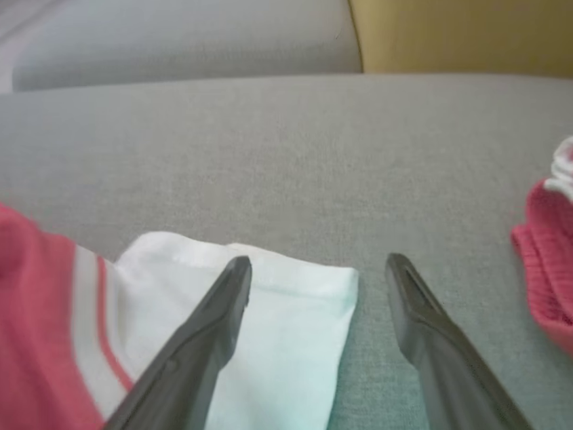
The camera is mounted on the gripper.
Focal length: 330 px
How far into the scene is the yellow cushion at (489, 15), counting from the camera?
I'd estimate 0.38 metres.

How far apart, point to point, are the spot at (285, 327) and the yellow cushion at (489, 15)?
Estimated: 0.43 metres.

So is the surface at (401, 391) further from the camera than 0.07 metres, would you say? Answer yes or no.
yes

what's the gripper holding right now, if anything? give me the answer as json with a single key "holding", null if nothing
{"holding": null}

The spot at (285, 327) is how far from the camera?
Roughly 0.16 metres.

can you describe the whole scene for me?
two dark gripper fingers reach in over a grey fabric surface that looks like a sofa seat. there's a piece of white fabric near the middle, red fabric with a white stripe on the left, and something red and white made of fabric at the right edge. behind them are a pale grey cushion-like shape and a mustard yellow one.

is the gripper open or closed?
it's open

